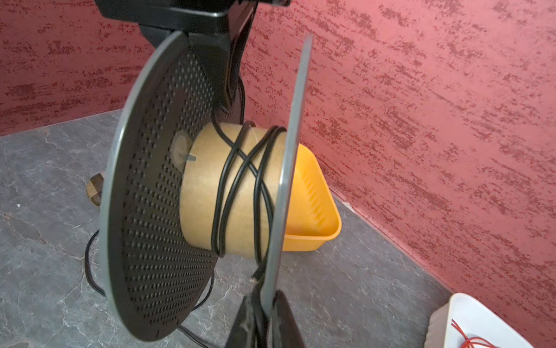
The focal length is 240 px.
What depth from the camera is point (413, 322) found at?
0.44 metres

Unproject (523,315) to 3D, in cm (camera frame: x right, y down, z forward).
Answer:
(46.1, 25.0, 48.9)

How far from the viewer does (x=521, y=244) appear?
446 millimetres

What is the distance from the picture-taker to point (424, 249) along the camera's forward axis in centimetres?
54.9

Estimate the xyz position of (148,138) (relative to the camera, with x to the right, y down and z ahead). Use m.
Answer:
(-0.062, -0.016, 0.109)

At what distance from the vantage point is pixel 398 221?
0.56 m

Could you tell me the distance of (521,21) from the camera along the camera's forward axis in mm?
344

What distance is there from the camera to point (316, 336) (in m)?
0.36

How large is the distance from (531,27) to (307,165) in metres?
0.39

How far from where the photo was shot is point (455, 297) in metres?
0.42

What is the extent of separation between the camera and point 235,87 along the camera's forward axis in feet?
0.57

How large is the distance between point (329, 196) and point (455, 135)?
23.3cm

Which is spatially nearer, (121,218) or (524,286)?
(121,218)

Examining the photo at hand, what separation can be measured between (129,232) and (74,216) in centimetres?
33.8

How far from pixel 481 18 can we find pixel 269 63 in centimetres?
39.2

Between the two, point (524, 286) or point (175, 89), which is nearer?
point (175, 89)

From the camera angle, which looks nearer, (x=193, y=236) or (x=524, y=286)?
(x=193, y=236)

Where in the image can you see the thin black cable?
(243, 166)
